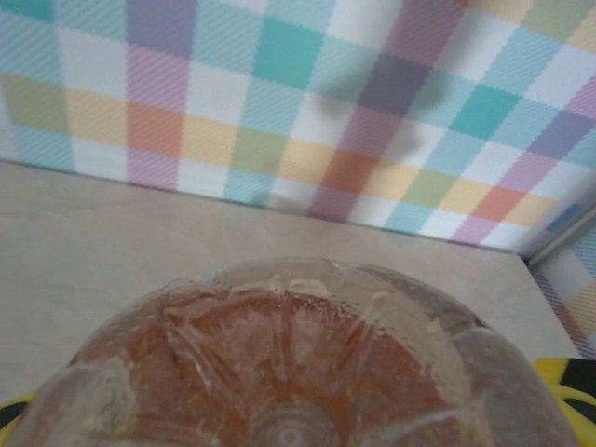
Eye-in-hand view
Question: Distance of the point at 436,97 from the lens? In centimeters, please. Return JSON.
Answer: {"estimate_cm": 59.3}

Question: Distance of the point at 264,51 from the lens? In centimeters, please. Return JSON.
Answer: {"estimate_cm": 52.5}

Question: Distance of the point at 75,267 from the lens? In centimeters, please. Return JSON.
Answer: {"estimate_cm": 52.7}

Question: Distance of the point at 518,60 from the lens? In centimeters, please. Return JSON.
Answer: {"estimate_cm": 55.6}

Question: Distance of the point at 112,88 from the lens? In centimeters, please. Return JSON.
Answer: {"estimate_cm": 54.7}

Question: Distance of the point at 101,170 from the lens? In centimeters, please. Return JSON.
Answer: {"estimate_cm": 65.0}

